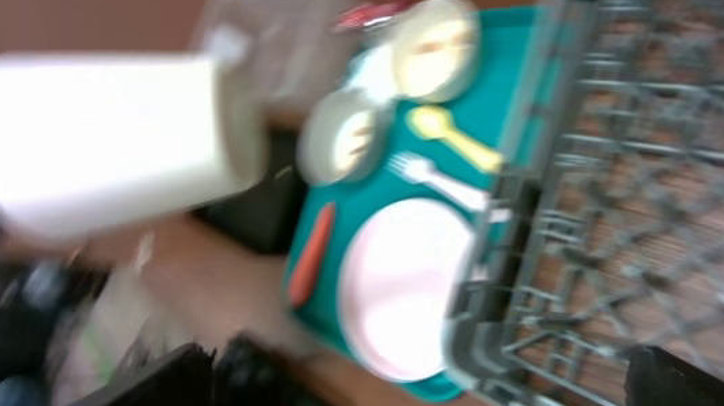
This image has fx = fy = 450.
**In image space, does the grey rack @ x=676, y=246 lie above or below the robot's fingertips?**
above

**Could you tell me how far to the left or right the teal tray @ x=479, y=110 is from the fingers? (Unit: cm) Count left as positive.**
-6.2

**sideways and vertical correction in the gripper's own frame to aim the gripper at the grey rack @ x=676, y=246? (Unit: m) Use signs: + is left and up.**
[-0.194, -0.097]

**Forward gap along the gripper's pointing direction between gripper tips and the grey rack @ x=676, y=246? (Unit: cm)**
22.2

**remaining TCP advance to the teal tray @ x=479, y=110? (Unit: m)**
0.408

